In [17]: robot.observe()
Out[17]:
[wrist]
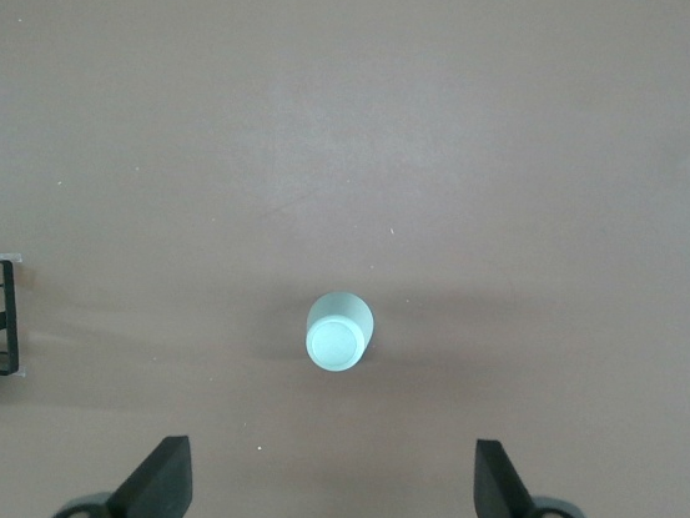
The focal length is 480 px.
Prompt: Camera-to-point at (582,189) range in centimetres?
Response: 51.9

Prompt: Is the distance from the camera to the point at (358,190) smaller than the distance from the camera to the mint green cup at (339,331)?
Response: no

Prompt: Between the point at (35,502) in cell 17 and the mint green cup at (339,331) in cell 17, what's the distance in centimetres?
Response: 45.3

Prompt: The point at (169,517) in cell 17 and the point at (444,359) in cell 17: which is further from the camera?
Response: point at (444,359) in cell 17

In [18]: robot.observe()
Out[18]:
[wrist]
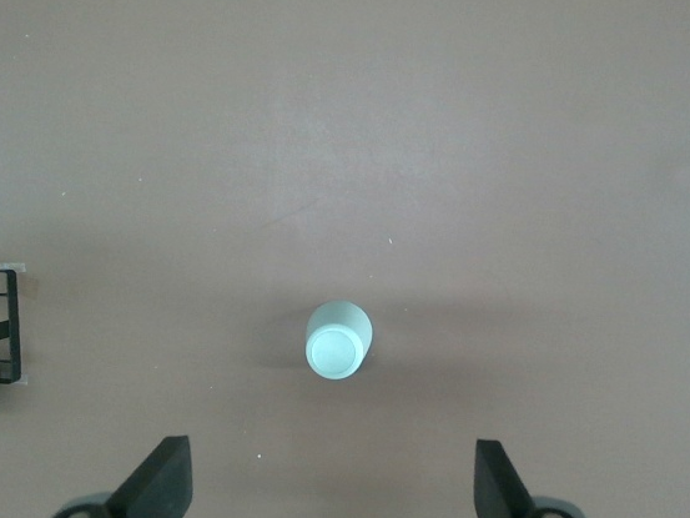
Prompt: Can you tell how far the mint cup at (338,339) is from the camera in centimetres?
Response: 47.0

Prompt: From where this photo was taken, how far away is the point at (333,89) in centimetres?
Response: 53.3

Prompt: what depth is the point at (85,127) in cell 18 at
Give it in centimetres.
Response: 55.0

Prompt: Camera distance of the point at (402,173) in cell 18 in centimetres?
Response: 53.6

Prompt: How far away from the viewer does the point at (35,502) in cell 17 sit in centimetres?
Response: 59.0

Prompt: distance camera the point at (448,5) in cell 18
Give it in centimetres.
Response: 51.9

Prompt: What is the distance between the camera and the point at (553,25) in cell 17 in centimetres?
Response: 50.4

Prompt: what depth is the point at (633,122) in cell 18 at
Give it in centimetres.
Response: 51.8

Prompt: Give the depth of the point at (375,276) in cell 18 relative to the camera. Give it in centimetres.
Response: 54.7

